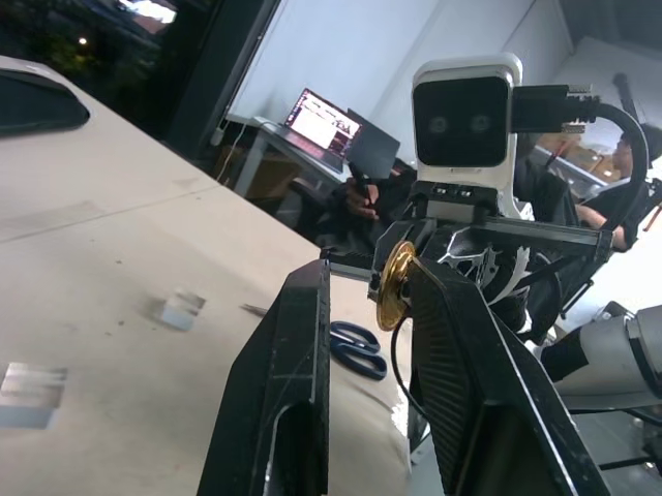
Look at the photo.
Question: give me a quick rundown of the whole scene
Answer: A tilted view over a light tabletop, with two black gripper fingers in the foreground and a shiny gold disc by their tips. Dark-handled scissors and small silvery pieces lie on the table. Behind it are robot arm hardware with a camera-like unit, an open laptop and people in dark clothes.

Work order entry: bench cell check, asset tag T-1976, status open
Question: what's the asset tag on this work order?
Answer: The asset tag is T-1976.

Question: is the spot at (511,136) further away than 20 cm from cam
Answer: no

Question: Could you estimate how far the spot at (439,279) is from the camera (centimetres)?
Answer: 8.3 cm

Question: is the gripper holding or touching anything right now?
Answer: A round gold disc is at the tip of the right finger and looks to be touching it, but I can't tell if it's firmly gripped.

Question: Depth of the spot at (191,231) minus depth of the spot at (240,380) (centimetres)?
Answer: 42.1 cm

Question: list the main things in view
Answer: black gripper fingers, round gold disc, scissors, laptop, robot arm hardware, people, table

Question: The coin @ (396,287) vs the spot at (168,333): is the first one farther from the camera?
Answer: no

